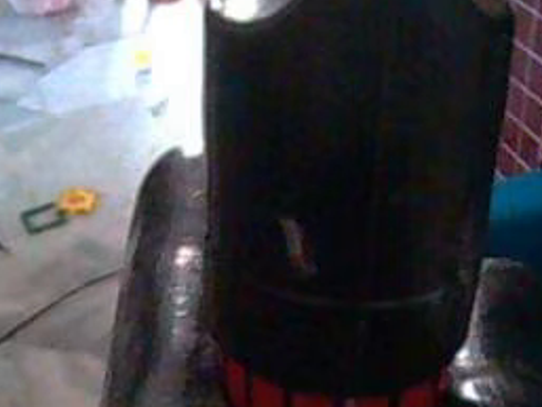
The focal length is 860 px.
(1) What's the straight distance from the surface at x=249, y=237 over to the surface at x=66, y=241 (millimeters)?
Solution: 1377 mm
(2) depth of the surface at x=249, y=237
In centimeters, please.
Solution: 6.4 cm
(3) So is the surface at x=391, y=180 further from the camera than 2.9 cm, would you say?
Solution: Yes
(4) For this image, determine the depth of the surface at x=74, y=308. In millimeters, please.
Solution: 1259 mm
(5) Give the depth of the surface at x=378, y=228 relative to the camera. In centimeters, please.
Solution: 6.2 cm
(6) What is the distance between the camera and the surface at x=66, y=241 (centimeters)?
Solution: 139.9 cm
